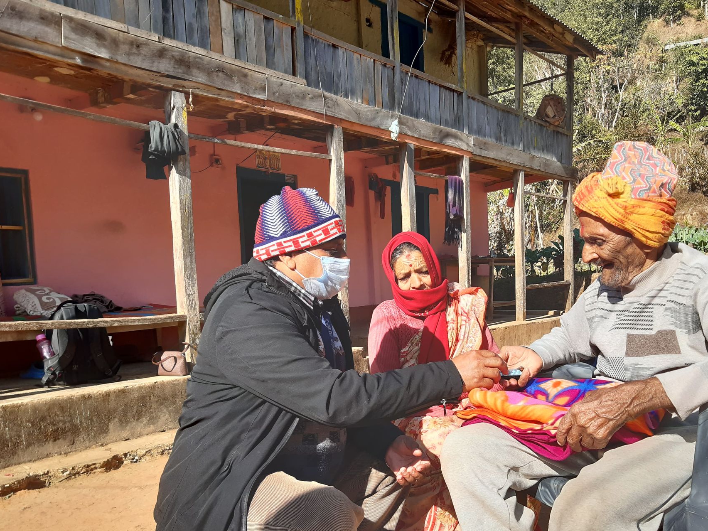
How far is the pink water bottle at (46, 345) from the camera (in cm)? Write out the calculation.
Opposite edges: (39, 333), (48, 359)
Physical span ≈ 25.4 cm
Span in pixels = √((48 - 39)² + (359 - 333)²) = 28 px
Focal length ≈ 590 px
Distance = focal length · physical span / span in pixels = 590 · 25.4 / 28 = 535.2 cm
